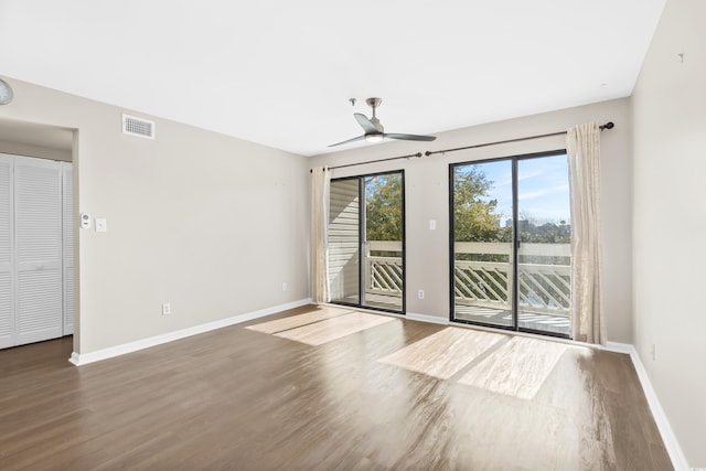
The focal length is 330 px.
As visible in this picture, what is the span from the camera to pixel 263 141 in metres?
5.08

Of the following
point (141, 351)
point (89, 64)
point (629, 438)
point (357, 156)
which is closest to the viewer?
point (629, 438)

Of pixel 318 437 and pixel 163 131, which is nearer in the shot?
pixel 318 437

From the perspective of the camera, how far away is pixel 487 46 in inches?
99.2

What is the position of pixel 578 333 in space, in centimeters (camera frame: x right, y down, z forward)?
(244, 106, 362)

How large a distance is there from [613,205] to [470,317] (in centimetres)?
210

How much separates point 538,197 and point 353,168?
2.79 m

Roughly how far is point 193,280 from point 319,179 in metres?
2.59

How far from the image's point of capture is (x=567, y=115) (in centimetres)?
380

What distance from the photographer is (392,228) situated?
207 inches

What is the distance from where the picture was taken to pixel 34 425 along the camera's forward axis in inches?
88.7

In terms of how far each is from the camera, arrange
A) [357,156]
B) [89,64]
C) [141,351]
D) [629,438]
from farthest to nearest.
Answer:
[357,156] → [141,351] → [89,64] → [629,438]

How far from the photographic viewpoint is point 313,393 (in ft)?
8.78

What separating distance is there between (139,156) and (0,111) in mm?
1101

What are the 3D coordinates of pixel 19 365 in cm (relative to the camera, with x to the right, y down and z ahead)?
(-330, 129, 331)

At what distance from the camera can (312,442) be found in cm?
204

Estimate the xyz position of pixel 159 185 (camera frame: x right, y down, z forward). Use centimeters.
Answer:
(-229, -59, 396)

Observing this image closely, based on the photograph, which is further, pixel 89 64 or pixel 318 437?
pixel 89 64

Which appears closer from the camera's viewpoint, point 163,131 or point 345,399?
point 345,399

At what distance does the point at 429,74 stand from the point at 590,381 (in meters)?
2.96

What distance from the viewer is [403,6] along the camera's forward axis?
2.07 meters

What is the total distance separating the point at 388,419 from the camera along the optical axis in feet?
7.48

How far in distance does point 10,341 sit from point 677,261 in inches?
243
